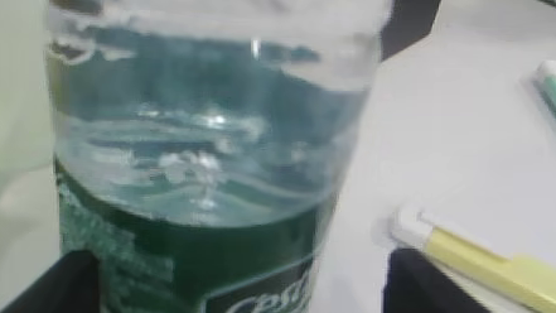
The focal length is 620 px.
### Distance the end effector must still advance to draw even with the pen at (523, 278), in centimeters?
4.6 cm

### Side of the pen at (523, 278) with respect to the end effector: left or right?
right

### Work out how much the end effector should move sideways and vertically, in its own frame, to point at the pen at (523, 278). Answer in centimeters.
7.8 cm right, then 2.7 cm down

